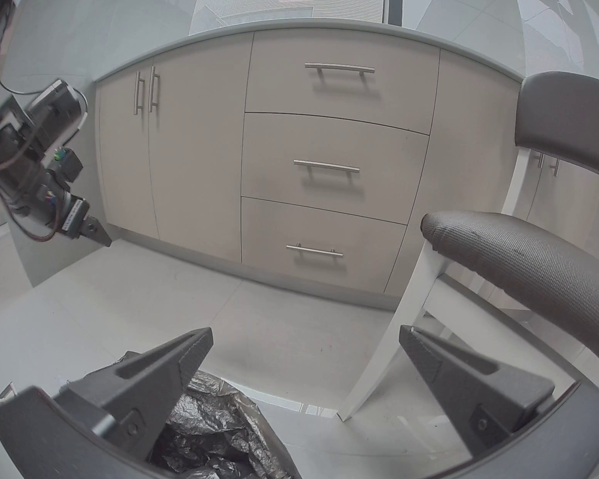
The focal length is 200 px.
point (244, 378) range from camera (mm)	401
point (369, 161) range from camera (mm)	424
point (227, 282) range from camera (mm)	704
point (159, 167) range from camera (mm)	555
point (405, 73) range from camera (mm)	318
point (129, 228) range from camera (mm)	712
